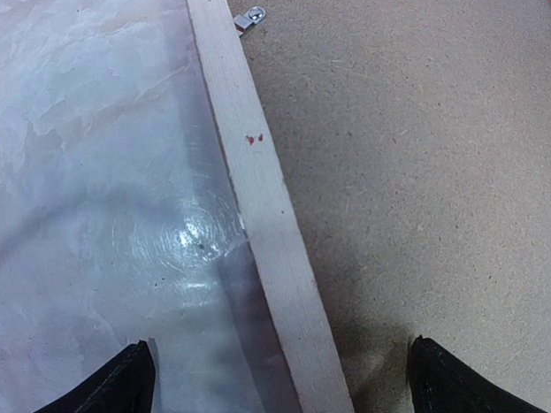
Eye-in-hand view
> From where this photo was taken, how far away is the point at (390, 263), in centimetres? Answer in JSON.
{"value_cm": 10.4}
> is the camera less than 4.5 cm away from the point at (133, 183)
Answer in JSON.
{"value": false}
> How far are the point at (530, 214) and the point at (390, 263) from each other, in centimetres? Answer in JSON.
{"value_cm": 8.3}
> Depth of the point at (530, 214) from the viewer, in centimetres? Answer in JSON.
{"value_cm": 11.4}
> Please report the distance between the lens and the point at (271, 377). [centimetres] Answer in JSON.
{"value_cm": 10.0}
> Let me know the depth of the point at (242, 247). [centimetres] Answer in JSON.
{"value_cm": 10.7}
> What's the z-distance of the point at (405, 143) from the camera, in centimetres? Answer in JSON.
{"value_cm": 11.2}
